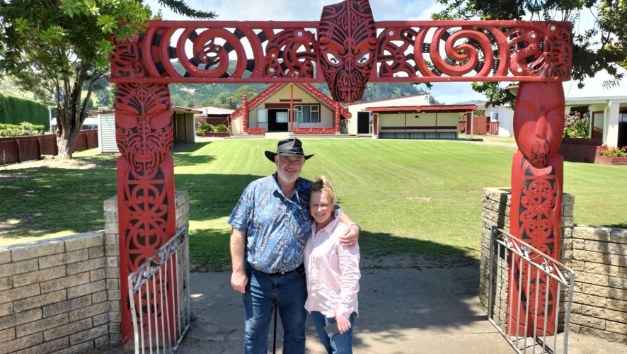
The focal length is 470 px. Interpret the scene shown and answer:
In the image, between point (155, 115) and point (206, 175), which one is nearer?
point (155, 115)

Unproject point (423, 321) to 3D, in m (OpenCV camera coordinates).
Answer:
(1.13, 1.48, 4.87)

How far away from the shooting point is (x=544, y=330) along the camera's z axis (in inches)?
145

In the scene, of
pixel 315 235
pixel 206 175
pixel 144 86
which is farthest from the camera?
pixel 206 175

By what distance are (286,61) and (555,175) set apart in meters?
2.70

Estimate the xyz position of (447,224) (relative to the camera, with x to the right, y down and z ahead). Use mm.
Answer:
(2633, 924, 9345)

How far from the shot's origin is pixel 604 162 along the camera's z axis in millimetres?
19409

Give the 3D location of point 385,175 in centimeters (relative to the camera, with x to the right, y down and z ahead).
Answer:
(257, -6, 1702)

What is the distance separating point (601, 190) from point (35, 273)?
45.8ft

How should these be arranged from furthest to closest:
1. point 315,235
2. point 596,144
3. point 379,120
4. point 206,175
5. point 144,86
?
point 379,120, point 596,144, point 206,175, point 144,86, point 315,235

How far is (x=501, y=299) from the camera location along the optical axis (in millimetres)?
4774

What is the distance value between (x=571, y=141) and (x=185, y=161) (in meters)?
17.3

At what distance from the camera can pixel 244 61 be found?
4230mm

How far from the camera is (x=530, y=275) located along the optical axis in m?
4.34

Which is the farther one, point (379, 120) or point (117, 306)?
point (379, 120)

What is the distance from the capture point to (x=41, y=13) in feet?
13.0

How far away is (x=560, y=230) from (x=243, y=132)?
122 feet

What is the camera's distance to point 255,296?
11.0 ft

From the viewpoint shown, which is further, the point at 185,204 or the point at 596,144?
the point at 596,144

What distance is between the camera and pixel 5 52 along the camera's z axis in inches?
173

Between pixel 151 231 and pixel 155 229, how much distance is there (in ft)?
0.12

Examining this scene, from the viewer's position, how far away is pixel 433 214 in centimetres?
1027

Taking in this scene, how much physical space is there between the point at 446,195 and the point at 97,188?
9.76 m
